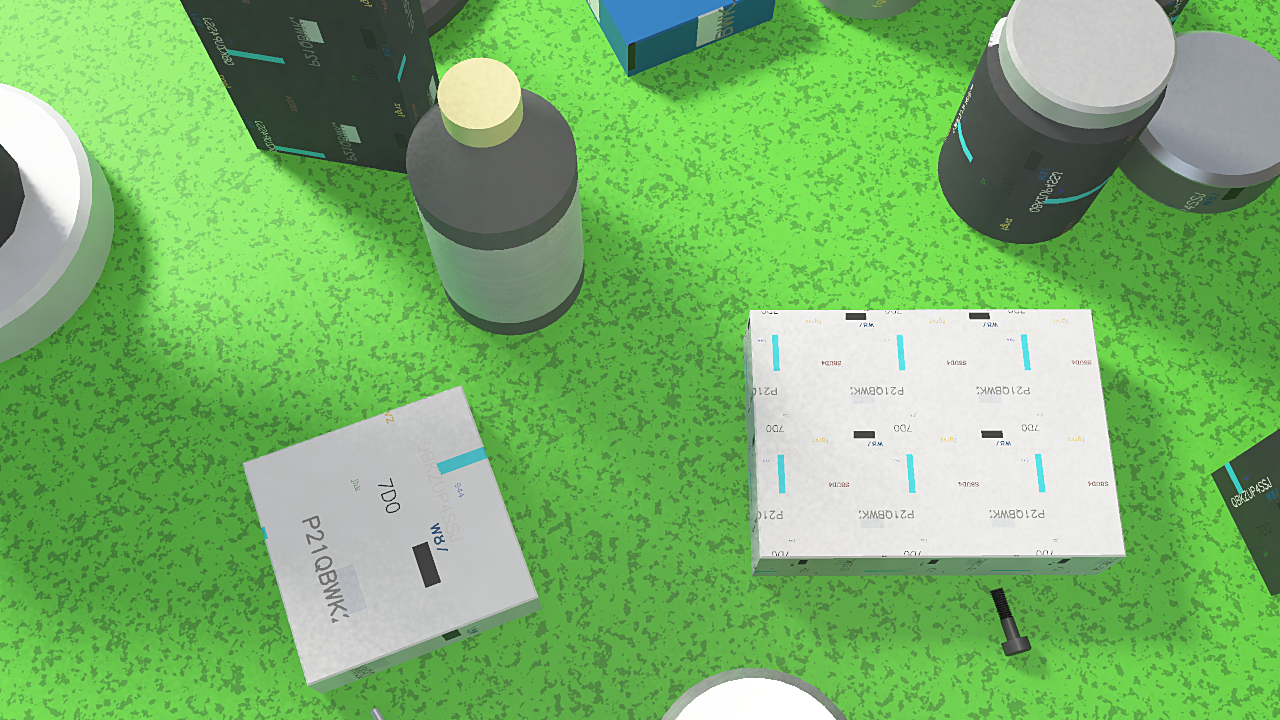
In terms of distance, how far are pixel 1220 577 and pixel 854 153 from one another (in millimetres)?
254

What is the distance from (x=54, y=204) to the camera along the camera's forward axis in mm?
582

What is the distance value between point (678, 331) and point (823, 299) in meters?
0.070

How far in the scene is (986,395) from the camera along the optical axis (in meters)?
0.552

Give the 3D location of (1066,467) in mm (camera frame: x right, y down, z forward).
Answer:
(177, 45, 541)

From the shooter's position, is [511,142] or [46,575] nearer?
[511,142]

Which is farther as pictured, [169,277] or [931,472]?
[169,277]

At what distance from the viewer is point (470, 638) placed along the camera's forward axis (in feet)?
1.805

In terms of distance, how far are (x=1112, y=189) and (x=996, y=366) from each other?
135mm

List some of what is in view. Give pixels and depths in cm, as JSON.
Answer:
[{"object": "box", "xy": [928, 444], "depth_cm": 54.4}, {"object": "can", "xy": [1212, 128], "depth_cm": 60.2}]

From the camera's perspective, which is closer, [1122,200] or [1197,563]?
[1197,563]

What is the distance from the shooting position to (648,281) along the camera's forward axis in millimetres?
610

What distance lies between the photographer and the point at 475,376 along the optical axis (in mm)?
592

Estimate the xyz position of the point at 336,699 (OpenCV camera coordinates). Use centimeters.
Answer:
(-12.6, 14.1, 54.1)

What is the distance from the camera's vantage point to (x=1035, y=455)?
543 mm

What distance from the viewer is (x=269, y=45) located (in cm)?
54.2

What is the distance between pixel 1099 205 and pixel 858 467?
0.643ft

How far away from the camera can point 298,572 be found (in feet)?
1.746
